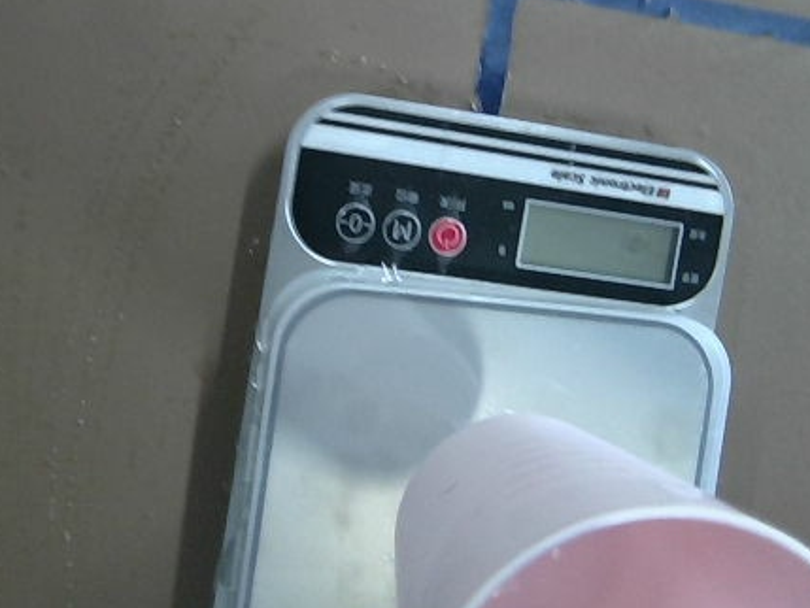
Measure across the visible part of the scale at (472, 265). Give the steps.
Real size ≈ 14.8 cm
Opposite edges: (252, 370), (720, 444)
Size in the image = √((720 − 252)² + (444 − 370)²) = 474 px
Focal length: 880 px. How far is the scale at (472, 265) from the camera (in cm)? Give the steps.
Distance from the camera = focal length × real size ÷ size in the image = 880 × 14.8 ÷ 474 = 27.5 cm
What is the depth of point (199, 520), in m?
0.28
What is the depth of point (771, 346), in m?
0.32
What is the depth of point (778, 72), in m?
0.31
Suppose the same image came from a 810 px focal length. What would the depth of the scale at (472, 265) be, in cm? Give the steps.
Distance from the camera = focal length × real size ÷ size in the image = 810 × 14.8 ÷ 474 = 25.3 cm
